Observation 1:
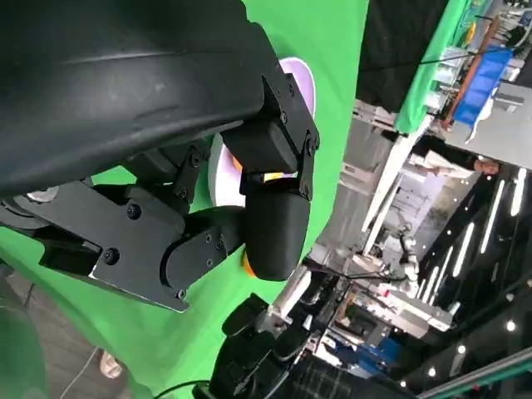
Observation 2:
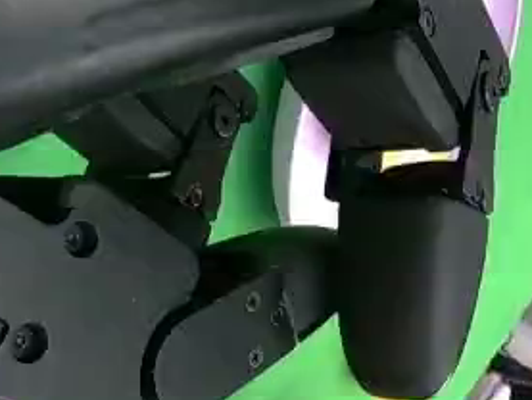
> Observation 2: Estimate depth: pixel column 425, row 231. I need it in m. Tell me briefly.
Somewhere near 0.12 meters.
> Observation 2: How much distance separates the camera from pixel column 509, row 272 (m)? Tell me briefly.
Estimated at 0.72 meters.
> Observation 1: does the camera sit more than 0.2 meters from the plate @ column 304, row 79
Yes.
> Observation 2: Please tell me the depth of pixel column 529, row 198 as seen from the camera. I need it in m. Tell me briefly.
Somewhere near 0.67 meters.
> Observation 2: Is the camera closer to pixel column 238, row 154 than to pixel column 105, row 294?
No.
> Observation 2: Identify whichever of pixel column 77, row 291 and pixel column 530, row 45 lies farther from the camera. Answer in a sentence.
The more distant is pixel column 530, row 45.
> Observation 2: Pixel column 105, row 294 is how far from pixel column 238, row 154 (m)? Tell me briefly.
Roughly 0.21 meters in a straight line.
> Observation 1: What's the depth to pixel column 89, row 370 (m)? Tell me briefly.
1.49 meters.
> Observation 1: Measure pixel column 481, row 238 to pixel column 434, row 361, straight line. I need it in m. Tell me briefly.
Best guess: 1.83 meters.
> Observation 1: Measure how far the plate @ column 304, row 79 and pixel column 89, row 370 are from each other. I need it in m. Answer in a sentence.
The distance is about 1.69 meters.
